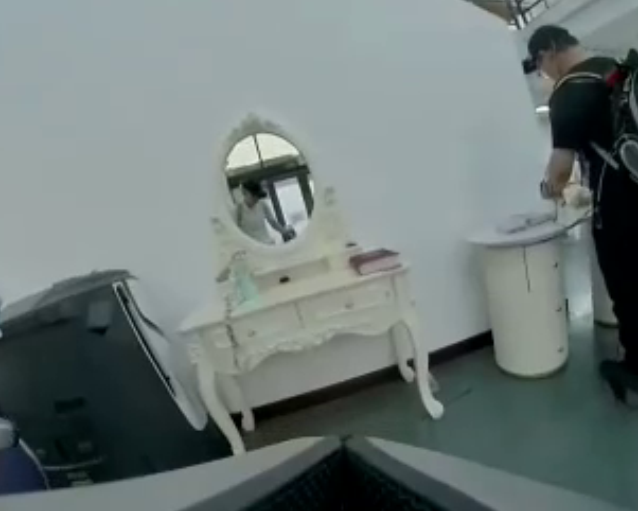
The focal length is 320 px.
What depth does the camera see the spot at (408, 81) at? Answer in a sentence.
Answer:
From where the picture was taken, the spot at (408, 81) is about 1.646 meters away.
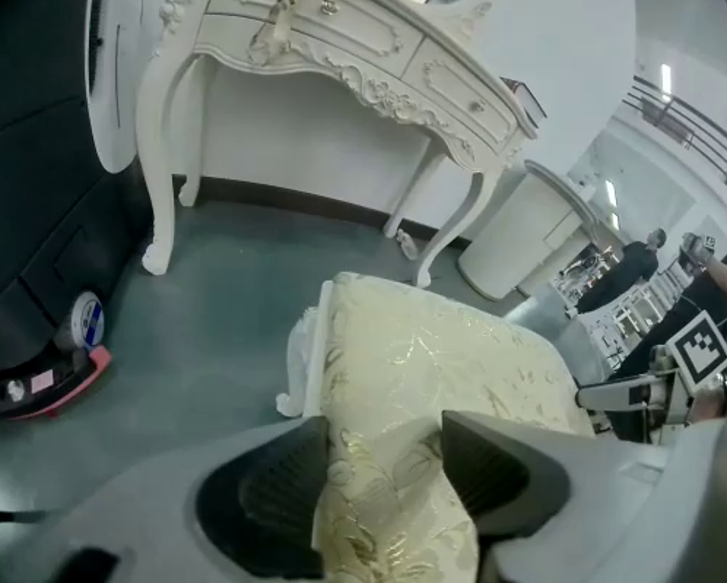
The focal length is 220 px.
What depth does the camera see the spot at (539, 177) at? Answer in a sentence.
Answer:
From where the picture was taken, the spot at (539, 177) is about 0.887 meters away.
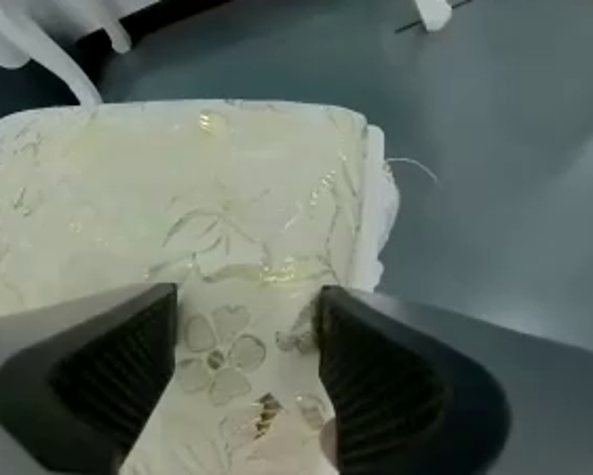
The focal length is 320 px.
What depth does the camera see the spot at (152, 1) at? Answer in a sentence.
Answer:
From where the picture was taken, the spot at (152, 1) is about 0.822 meters away.
